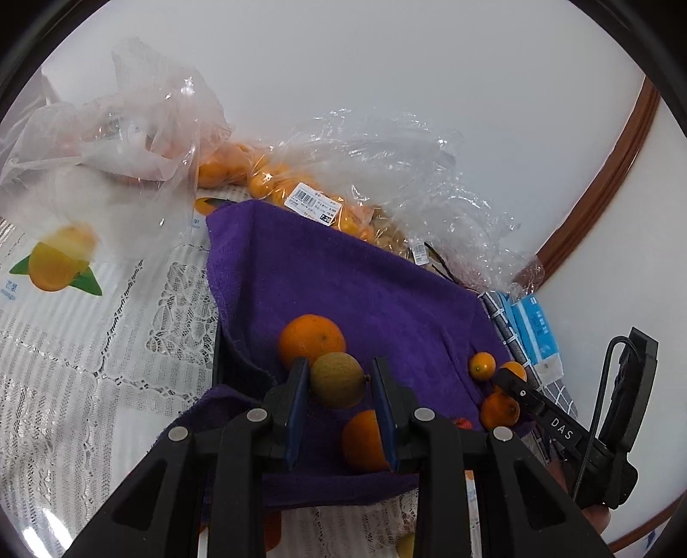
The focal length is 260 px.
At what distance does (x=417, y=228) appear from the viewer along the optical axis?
36.6 cm

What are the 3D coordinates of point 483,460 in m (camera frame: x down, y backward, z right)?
(0.051, -0.062, 0.045)

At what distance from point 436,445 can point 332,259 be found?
201 mm

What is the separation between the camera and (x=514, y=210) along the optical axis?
469 millimetres

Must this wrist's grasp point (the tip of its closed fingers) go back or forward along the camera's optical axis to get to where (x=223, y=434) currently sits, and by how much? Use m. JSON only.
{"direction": "back", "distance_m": 0.064}

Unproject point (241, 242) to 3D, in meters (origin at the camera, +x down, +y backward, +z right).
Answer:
(-0.037, -0.163, -0.065)

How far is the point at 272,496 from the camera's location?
3.04 inches

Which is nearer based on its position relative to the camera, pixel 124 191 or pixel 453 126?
pixel 124 191

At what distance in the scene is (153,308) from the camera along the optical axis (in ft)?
0.44

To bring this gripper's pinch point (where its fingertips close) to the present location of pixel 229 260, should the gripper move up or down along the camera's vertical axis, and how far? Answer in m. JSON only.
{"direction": "up", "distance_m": 0.057}

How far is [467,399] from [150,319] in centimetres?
27.8

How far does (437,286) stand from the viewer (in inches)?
12.23

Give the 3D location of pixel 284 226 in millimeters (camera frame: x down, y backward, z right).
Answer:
(-60, -213, -46)

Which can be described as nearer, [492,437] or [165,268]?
[492,437]

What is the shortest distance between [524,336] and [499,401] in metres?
0.25

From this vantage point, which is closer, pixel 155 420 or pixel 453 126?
pixel 155 420

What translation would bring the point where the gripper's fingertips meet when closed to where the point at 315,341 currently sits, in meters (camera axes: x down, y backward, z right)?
(-0.011, -0.015, -0.013)

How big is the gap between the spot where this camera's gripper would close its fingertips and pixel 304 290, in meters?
0.10

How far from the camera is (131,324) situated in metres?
0.12

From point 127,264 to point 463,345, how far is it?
33.6 cm

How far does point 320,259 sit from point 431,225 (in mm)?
234

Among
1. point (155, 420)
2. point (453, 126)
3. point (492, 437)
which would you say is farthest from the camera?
point (453, 126)

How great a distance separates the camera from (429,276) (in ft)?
0.99

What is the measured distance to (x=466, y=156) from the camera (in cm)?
36.9

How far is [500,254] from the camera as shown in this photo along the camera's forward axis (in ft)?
1.74

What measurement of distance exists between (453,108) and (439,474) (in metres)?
0.45

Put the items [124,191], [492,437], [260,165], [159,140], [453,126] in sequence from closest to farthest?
[492,437] < [159,140] < [124,191] < [260,165] < [453,126]
